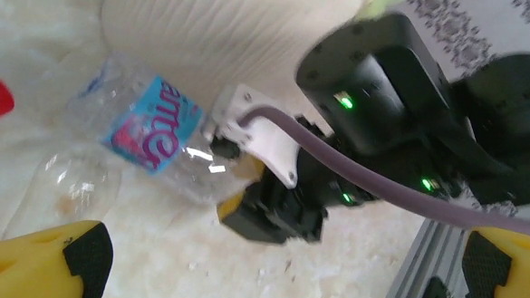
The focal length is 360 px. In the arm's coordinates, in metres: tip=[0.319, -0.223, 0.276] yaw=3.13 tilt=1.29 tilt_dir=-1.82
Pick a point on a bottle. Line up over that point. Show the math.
Bottle: at (128, 109)
Spot straight below the gripper: below the image
Error right in the image ~ -0.030 m
Error up in the image ~ 0.141 m
Image right, in the arm's axes = (cos(yaw), sin(yaw)) = (cos(3.13), sin(3.13)) = (-1.000, 0.012)
Image up, in the arm's axes = (-sin(yaw), cos(yaw)) = (-0.012, -1.000)
Move = error right * image right + error up * image up = -0.030 * (-1.000, 0.012) + 0.141 * (-0.012, -1.000) = (0.028, -0.141) m
Target = tip + move = (0.319, -0.223) + (0.028, -0.141) = (0.347, -0.364) m
Distance to move = sqrt(0.028**2 + (-0.141)**2) = 0.144 m
Already lined up (within 0.02 m)? 0.144 >= 0.02, so no
